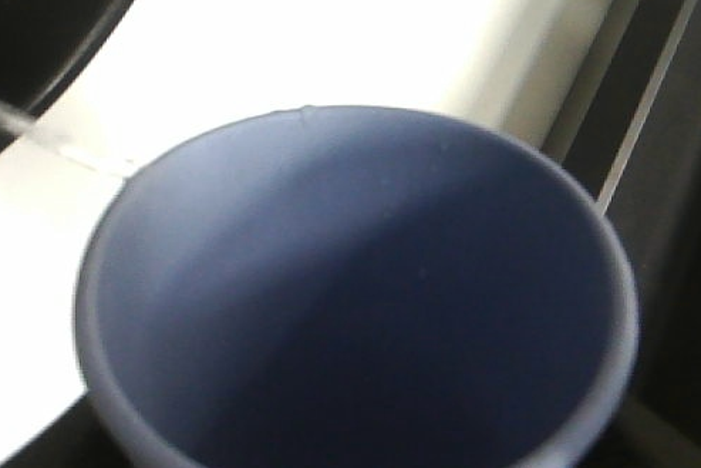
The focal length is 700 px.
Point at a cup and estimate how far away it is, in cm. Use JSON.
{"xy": [357, 352], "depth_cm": 15.7}
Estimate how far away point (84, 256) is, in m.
0.103
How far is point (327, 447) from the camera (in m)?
0.164
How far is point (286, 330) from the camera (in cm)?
15.1
